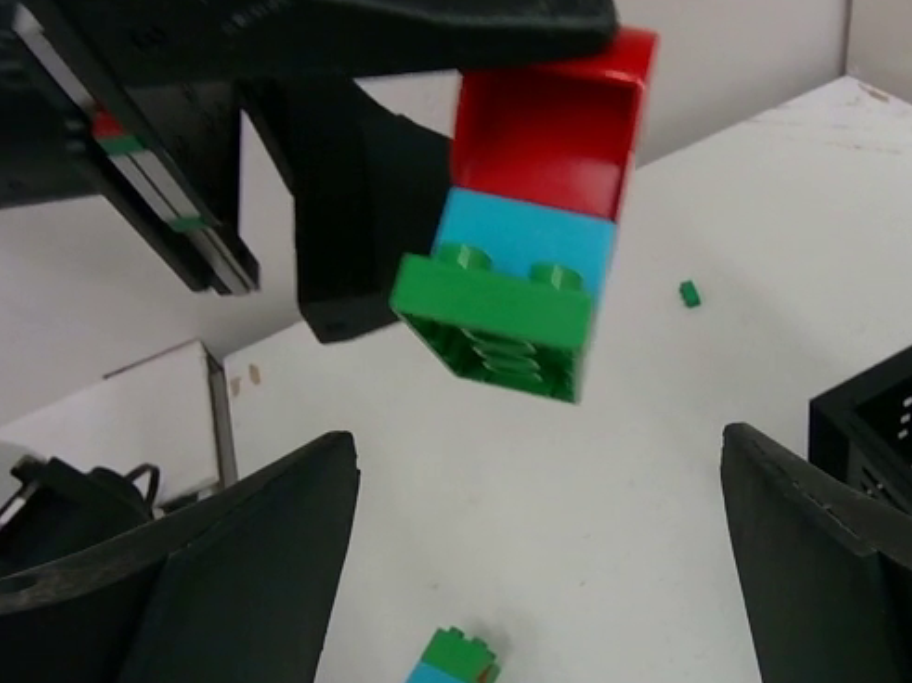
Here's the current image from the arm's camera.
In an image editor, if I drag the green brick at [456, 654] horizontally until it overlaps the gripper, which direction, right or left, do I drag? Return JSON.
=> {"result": "right"}
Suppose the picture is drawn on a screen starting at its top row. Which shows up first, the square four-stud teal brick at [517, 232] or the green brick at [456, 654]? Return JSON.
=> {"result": "the square four-stud teal brick"}
